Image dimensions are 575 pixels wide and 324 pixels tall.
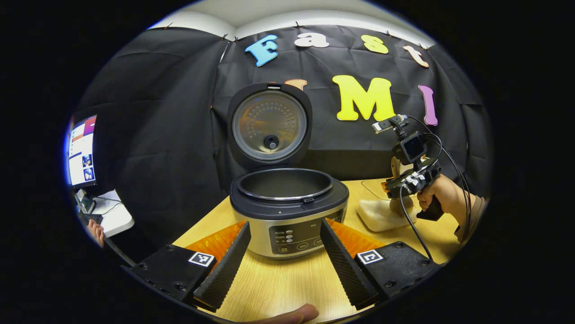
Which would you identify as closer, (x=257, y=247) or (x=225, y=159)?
(x=257, y=247)

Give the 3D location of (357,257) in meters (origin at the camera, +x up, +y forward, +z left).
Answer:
(-0.065, 0.062, -0.044)

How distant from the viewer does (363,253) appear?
0.206 ft

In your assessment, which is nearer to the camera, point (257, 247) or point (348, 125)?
point (257, 247)

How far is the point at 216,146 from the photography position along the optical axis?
74.5 centimetres

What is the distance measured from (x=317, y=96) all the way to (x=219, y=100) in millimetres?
556

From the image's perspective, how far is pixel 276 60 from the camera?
64.4 cm

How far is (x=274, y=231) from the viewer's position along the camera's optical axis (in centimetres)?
16.1

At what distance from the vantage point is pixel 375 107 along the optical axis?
545mm

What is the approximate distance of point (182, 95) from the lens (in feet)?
1.740

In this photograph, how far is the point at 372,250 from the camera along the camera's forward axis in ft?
0.205

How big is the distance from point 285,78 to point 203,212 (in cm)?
97.8

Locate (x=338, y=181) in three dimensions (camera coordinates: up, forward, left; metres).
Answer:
(-0.040, 0.271, -0.103)

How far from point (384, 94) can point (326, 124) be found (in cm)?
37.9

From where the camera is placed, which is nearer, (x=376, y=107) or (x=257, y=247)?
(x=257, y=247)

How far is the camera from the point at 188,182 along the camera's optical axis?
24.59 inches

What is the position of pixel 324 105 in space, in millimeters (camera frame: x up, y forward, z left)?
(320, 620, -179)

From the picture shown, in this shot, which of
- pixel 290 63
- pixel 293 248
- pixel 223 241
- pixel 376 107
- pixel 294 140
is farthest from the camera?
pixel 290 63

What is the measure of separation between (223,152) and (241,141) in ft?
1.667

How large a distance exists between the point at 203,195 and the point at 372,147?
0.937 meters

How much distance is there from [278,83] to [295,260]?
421 mm

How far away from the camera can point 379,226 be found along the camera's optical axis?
25.1cm

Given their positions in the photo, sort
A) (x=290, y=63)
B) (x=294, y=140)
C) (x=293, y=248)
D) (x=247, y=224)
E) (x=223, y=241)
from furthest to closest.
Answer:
(x=290, y=63) → (x=294, y=140) → (x=293, y=248) → (x=247, y=224) → (x=223, y=241)
